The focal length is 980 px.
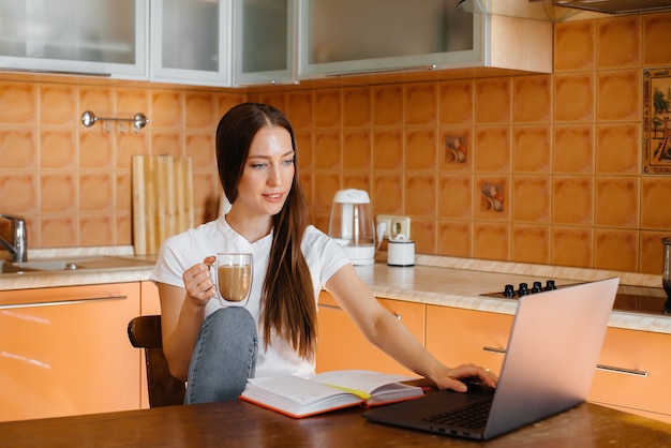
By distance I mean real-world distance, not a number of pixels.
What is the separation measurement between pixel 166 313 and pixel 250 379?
0.43m

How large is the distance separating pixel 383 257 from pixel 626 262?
105cm

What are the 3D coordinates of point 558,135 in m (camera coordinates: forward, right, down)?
(3.32, 0.76, -0.30)

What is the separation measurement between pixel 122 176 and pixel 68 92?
1.35ft

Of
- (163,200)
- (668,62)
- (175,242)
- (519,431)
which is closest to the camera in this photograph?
(519,431)

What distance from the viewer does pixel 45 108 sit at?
3.85 m

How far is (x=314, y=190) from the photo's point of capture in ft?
13.7

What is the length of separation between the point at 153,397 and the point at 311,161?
2.16 meters

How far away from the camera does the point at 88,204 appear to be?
3.99 meters

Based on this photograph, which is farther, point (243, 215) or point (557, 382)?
point (243, 215)

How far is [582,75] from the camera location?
3.24 metres

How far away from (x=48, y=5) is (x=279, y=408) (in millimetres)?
2386

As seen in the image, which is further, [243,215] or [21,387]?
[21,387]

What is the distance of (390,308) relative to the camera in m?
3.10

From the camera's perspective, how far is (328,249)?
2324mm

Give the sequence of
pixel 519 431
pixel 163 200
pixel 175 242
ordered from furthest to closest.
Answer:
pixel 163 200
pixel 175 242
pixel 519 431

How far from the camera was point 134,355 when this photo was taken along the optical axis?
136 inches

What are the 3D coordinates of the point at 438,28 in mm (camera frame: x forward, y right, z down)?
(3215, 340, -643)

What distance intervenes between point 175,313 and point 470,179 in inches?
67.8

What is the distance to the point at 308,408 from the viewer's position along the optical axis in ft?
5.32

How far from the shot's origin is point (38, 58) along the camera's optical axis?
3.48 meters

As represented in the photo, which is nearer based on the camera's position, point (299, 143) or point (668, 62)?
point (668, 62)

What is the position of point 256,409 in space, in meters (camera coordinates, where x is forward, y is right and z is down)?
(1.66, -0.13, 0.31)
